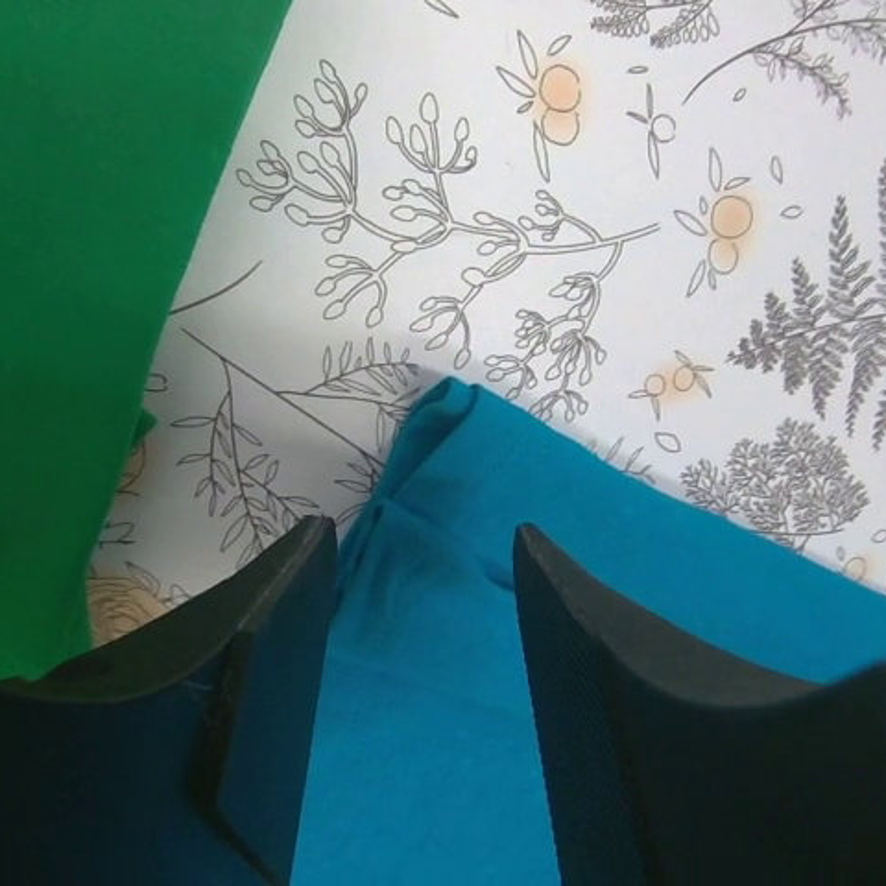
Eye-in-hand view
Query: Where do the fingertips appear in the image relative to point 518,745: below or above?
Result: In the image, the fingertips are above point 518,745.
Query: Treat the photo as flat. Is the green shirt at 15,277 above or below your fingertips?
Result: The green shirt at 15,277 appears above the fingertips in the photo.
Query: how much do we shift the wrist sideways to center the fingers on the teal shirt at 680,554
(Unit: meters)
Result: Probably 0.069 m right.
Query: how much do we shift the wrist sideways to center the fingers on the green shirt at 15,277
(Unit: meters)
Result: Probably 0.071 m left.
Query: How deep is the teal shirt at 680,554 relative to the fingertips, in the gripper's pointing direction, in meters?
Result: About 0.020 m along the axis.
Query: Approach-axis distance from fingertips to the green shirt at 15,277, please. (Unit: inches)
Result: Estimated 0.9 in.
